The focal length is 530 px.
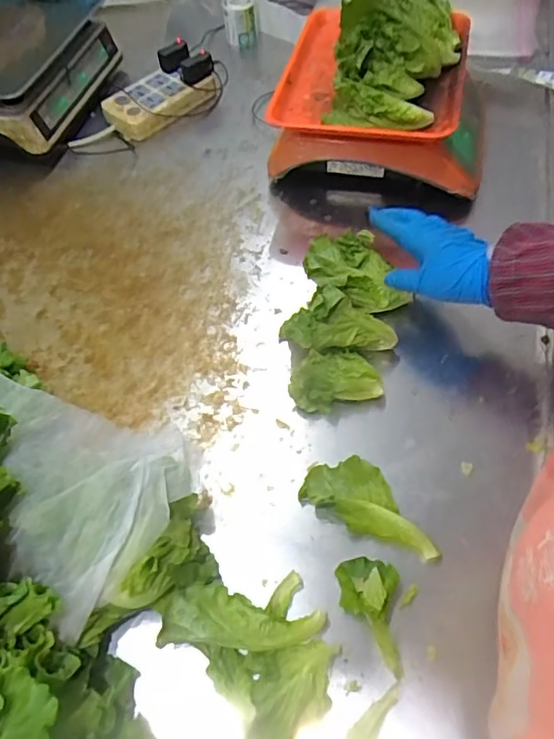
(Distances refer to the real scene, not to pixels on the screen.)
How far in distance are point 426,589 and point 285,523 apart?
0.460 feet

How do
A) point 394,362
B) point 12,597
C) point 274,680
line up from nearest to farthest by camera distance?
1. point 12,597
2. point 274,680
3. point 394,362

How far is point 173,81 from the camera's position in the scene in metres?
0.90

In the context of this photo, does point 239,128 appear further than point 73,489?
Yes

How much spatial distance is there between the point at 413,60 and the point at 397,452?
0.48m

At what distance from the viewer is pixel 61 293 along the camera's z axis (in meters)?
0.69

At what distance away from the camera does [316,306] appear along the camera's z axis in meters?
0.57

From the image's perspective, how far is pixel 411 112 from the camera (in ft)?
2.10

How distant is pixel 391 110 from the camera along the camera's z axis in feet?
2.08

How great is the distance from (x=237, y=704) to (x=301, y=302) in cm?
43.2

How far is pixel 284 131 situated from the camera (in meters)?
0.68

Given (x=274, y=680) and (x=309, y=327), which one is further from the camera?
(x=309, y=327)

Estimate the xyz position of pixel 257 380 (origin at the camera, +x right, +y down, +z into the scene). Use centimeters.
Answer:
(-2.2, 1.3, 60.3)

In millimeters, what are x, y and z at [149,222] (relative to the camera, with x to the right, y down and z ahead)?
(-184, -211, 761)

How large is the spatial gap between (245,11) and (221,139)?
0.946 ft

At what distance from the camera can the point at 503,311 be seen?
1.649 feet

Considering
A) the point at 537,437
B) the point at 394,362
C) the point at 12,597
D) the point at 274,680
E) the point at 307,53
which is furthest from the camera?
the point at 307,53

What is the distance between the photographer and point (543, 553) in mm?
245

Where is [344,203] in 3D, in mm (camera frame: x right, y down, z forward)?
(101, -249, 793)

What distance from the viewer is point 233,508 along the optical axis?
528 mm

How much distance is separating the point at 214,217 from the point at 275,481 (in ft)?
1.34

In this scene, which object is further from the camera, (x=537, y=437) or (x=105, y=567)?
(x=537, y=437)

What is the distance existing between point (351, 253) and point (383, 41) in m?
0.26
